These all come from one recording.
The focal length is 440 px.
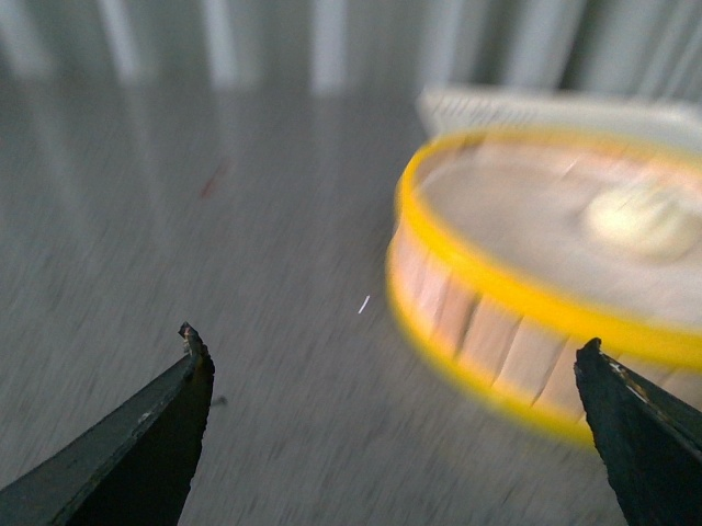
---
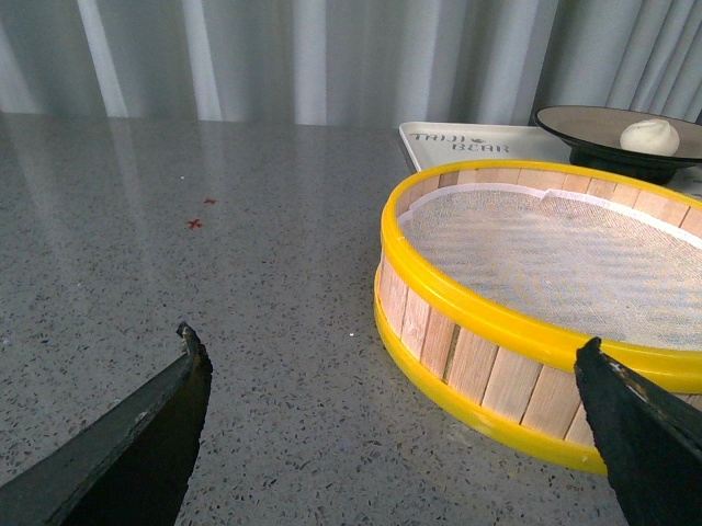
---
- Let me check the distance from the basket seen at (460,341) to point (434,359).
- 0.022 metres
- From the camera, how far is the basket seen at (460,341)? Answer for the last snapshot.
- 0.191 metres
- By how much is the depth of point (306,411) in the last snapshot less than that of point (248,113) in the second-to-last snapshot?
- 0.283 metres
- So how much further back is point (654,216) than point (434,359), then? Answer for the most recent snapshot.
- 0.099 metres
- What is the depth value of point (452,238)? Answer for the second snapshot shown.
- 0.306 metres
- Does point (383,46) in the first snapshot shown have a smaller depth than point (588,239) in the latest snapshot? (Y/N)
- N
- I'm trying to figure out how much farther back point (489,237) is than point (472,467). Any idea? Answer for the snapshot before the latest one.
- 0.079 metres
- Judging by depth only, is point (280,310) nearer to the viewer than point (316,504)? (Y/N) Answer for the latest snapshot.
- N
